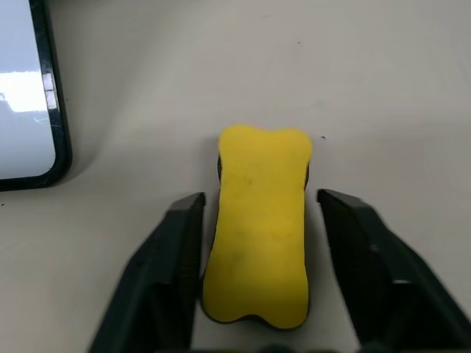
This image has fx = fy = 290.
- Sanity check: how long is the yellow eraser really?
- ~60mm.
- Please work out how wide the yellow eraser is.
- ~28mm.
